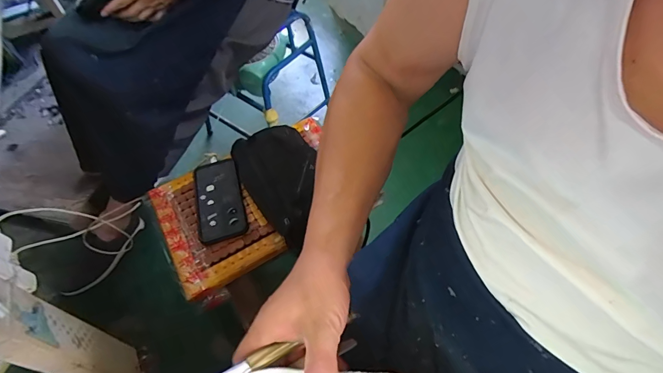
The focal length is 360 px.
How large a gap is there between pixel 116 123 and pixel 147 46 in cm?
19.5

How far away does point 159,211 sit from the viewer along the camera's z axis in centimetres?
64.9

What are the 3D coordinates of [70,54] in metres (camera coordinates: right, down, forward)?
(-0.566, -0.286, 0.788)

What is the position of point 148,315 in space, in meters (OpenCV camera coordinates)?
(-0.560, 0.393, 1.115)

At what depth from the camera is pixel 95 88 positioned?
0.81 meters

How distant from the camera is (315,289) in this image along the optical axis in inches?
11.59

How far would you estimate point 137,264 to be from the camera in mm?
1149

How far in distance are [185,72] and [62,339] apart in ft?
1.99

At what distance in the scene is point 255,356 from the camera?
290 millimetres

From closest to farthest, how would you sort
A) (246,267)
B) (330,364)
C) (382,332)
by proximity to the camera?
(330,364) → (382,332) → (246,267)

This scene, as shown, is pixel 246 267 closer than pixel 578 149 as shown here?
No

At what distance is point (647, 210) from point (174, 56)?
0.90 meters

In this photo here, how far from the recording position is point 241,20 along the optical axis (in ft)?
2.88

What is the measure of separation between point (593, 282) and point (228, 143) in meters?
1.35

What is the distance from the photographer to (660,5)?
0.16 m

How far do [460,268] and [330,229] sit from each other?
4.49 inches

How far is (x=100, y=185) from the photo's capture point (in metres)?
1.18

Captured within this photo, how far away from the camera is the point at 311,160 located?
60.4 cm

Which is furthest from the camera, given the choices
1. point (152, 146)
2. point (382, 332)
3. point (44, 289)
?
point (44, 289)

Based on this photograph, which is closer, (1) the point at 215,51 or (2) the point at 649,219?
(2) the point at 649,219

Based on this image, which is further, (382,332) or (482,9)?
(382,332)

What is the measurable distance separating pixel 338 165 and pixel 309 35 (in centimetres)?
93.0

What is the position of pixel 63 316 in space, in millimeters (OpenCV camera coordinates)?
(-509, 247, 691)
